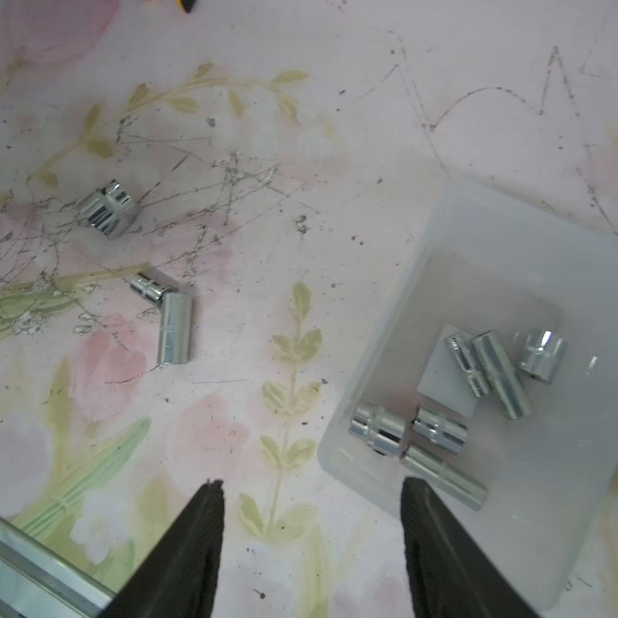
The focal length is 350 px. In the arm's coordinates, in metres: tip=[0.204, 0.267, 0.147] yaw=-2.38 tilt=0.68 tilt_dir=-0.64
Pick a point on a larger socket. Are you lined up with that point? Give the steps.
Larger socket: pixel (109, 208)
Going straight down, the gripper lands at: (338, 429)
Offset right in the picture ≈ -0.158 m
Offset up in the picture ≈ 0.140 m
Picture right, in the arm's axes = (cos(yaw), sin(yaw)) = (cos(-2.38), sin(-2.38)) = (-0.724, -0.690)
Picture up, in the arm's axes = (-sin(yaw), cos(yaw)) = (0.690, -0.724)
Move = offset right × picture right + offset up × picture up = -0.158 × (-0.724, -0.690) + 0.140 × (0.690, -0.724) = (0.211, 0.008) m
New position = tip + move = (0.204, 0.267) + (0.211, 0.008) = (0.415, 0.275) m
Length of the move = √(0.211² + 0.008²) = 0.211 m
Lined up (within 0.02 m)? 0.211 ≥ 0.02, so no
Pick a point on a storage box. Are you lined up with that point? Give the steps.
Storage box: pixel (568, 256)
Going straight down, the gripper lands at: (338, 429)
Offset right in the picture ≈ 0.149 m
Offset up in the picture ≈ 0.103 m
Picture right, in the arm's axes = (cos(yaw), sin(yaw)) = (cos(-2.38), sin(-2.38)) = (-0.724, -0.690)
Picture up, in the arm's axes = (-sin(yaw), cos(yaw)) = (0.690, -0.724)
Move = offset right × picture right + offset up × picture up = 0.149 × (-0.724, -0.690) + 0.103 × (0.690, -0.724) = (-0.037, -0.177) m
New position = tip + move = (0.204, 0.267) + (-0.037, -0.177) = (0.167, 0.090) m
Length of the move = √((-0.037)² + (-0.177)²) = 0.181 m
Lined up (within 0.02 m)? 0.181 ≥ 0.02, so no
